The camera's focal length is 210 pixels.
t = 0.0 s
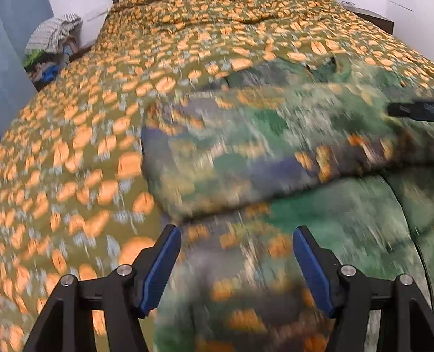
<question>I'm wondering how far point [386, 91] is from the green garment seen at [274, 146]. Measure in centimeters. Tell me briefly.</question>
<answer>Around 27.0 centimeters, point to point.</answer>
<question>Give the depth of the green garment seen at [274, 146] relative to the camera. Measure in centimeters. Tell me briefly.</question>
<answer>The camera is 20.6 centimeters from the green garment seen at [274, 146].</answer>
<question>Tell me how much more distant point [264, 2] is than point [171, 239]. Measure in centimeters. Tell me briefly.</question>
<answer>That's about 74.3 centimeters.</answer>
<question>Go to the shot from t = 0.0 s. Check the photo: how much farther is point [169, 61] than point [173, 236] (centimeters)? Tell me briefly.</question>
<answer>Roughly 39.0 centimeters.</answer>
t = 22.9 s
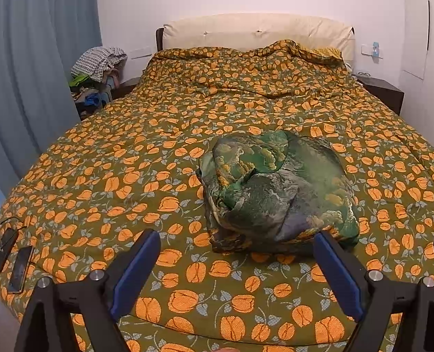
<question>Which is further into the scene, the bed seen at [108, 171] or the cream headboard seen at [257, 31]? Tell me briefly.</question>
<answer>Looks like the cream headboard.</answer>
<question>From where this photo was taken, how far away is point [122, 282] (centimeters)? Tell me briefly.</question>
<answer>About 7.3 centimeters from the camera.</answer>
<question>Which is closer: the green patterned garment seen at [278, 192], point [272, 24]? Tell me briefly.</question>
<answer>The green patterned garment seen at [278, 192] is nearer the lens.</answer>
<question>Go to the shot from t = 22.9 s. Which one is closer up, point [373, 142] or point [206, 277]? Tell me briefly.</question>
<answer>Point [206, 277] is the nearer one.</answer>
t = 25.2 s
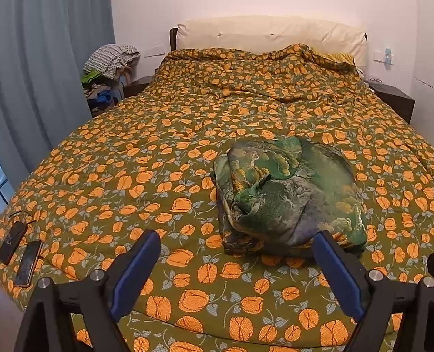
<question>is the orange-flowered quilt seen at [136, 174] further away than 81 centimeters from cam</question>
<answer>Nope.</answer>
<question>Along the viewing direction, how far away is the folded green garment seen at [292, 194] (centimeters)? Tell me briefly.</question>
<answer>It's roughly 30.6 centimeters from the lens.</answer>
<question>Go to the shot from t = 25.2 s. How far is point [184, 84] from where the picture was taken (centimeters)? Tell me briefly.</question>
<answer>136.1 centimeters.</answer>
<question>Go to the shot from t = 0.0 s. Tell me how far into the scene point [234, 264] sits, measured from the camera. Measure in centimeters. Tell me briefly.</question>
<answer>Roughly 15.4 centimeters.</answer>
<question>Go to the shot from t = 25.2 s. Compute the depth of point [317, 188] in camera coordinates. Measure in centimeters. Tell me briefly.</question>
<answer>Close to 32.4 centimeters.</answer>
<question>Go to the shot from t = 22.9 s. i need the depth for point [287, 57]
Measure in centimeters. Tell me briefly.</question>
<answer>Roughly 124.2 centimeters from the viewpoint.</answer>
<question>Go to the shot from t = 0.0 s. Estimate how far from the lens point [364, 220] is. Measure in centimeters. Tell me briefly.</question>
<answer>Around 15.3 centimeters.</answer>
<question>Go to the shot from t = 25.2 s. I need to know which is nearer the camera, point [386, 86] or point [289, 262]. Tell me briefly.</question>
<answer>Point [289, 262] is the nearer one.</answer>
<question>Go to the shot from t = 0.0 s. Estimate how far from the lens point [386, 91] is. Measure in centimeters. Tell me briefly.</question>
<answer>Approximately 26.1 centimeters.</answer>
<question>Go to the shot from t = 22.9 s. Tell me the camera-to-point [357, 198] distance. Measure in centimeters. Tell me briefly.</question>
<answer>The depth is 41.8 centimeters.</answer>
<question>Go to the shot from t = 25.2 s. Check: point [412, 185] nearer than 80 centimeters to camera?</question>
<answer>Yep.</answer>
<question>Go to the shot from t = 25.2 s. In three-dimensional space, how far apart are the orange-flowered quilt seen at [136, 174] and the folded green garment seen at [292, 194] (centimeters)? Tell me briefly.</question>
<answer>Somewhere around 45.2 centimeters.</answer>
